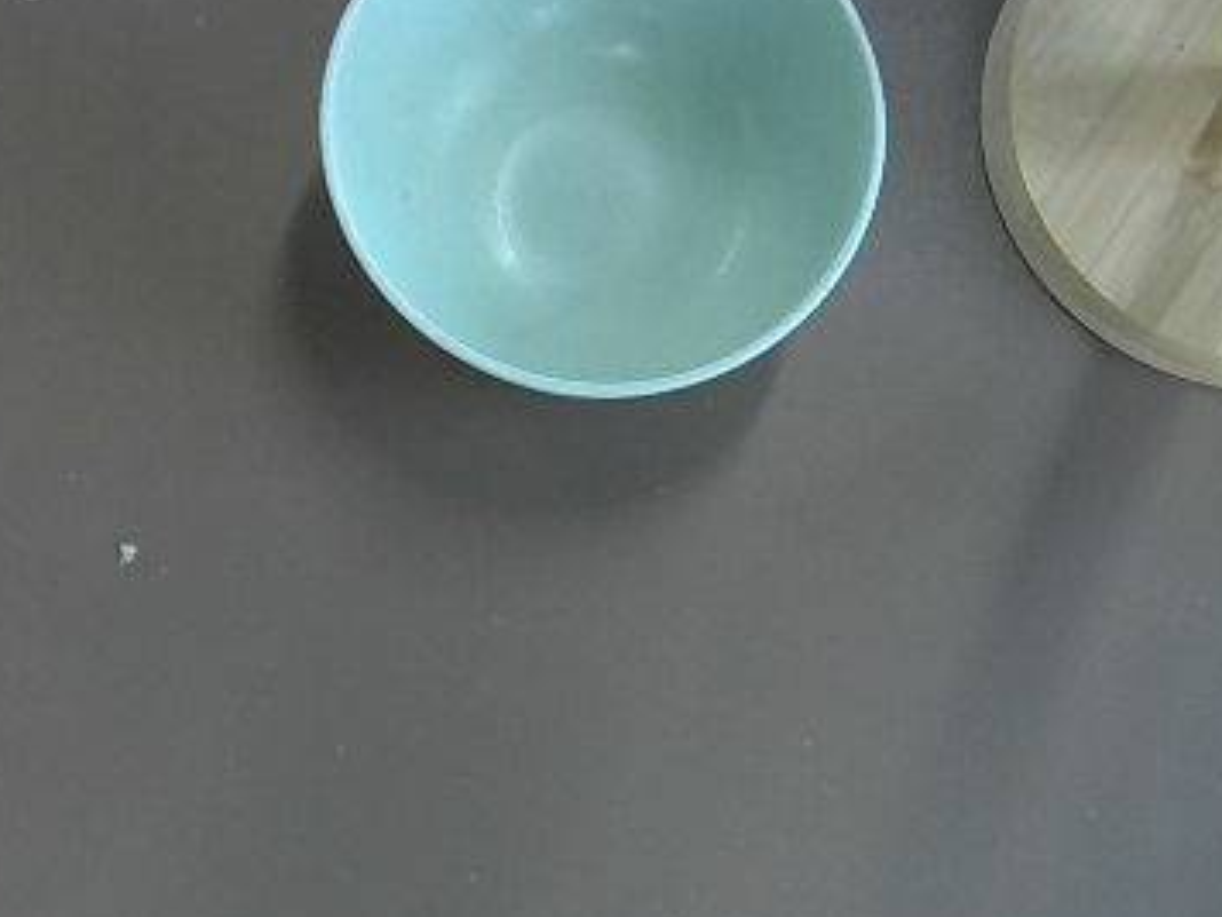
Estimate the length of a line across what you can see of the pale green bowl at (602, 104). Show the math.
Real size ≈ 13.3 cm
Edges: (324, 128), (883, 128)
Size in pixels = 883 − 324 = 559 px
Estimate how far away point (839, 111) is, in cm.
38.8
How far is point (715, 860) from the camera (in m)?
0.407
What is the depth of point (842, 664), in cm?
41.6
